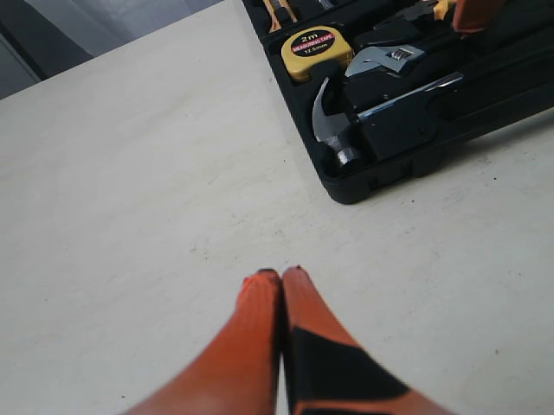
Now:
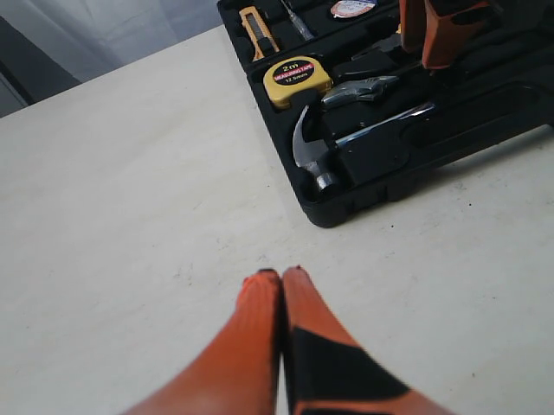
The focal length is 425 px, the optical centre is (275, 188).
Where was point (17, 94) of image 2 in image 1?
[29, 68]
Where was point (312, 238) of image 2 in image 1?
[330, 213]
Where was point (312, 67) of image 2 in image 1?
[332, 37]
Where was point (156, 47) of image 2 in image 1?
[169, 19]
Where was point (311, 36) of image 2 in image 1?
[330, 5]
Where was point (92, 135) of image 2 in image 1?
[106, 110]
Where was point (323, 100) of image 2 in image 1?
[344, 72]
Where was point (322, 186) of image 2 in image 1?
[343, 161]
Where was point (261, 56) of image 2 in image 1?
[279, 27]
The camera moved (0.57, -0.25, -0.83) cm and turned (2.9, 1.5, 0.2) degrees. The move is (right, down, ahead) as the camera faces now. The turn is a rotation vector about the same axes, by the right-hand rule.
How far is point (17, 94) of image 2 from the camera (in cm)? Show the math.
Same point in image 1: (29, 68)
Lens distortion: small
Without the rotation = (29, 68) rotated by (-2.9, -1.5, -0.2) degrees = (17, 90)
Parallax in y = 90 - 94 = -4 px, too small to triangulate
Estimated depth ~ 97.4 cm
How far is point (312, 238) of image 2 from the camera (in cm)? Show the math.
Same point in image 1: (330, 213)
Lens distortion: small
Without the rotation = (330, 213) rotated by (-2.9, -1.5, -0.2) degrees = (319, 234)
Parallax in x = 319 - 312 = 7 px, too small to triangulate
Estimated depth ~ 31.0 cm
